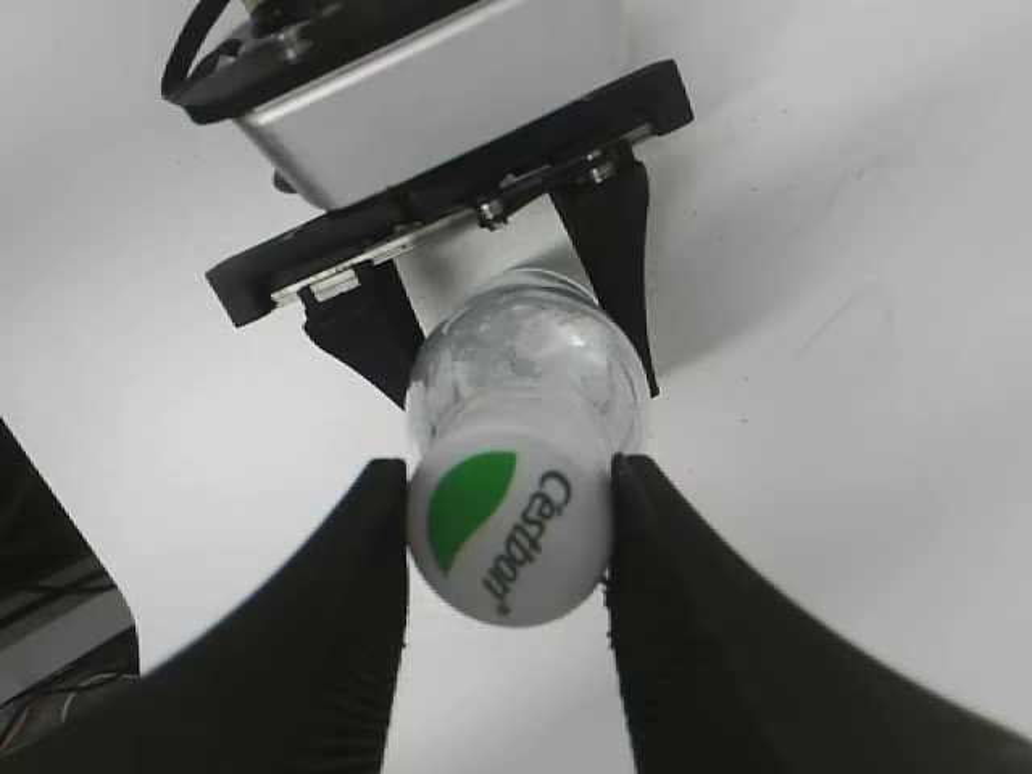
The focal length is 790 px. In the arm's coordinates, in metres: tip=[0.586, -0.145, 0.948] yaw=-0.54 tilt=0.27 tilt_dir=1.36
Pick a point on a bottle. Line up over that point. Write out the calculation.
Bottle: pixel (524, 363)
Where the gripper would land: (512, 523)
Error right in the image ≈ 0.000 m
Error up in the image ≈ 0.019 m
Image right, in the arm's axes = (cos(yaw), sin(yaw)) = (cos(-0.54), sin(-0.54)) = (0.858, -0.514)
Image up, in the arm's axes = (-sin(yaw), cos(yaw)) = (0.514, 0.858)
Move = error right × image right + error up × image up = 0.000 × (0.858, -0.514) + 0.019 × (0.514, 0.858) = (0.010, 0.016) m
Target = tip + move = (0.586, -0.145) + (0.010, 0.016) = (0.596, -0.129) m
Length of the move = √(0.010² + 0.016²) = 0.019 m
Lined up already (within 0.02 m)? 0.019 < 0.02, so yes
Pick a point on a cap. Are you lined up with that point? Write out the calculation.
Cap: pixel (508, 534)
Where the gripper would land: (512, 523)
Error right in the image ≈ 0.001 m
Error up in the image ≈ 0.004 m
Image right, in the arm's axes = (cos(yaw), sin(yaw)) = (cos(-0.54), sin(-0.54)) = (0.858, -0.514)
Image up, in the arm's axes = (-sin(yaw), cos(yaw)) = (0.514, 0.858)
Move = error right × image right + error up × image up = 0.001 × (0.858, -0.514) + 0.004 × (0.514, 0.858) = (0.003, 0.003) m
Target = tip + move = (0.586, -0.145) + (0.003, 0.003) = (0.589, -0.142) m
Length of the move = √(0.003² + 0.003²) = 0.004 m
Lined up (within 0.02 m)? 0.004 < 0.02, so yes
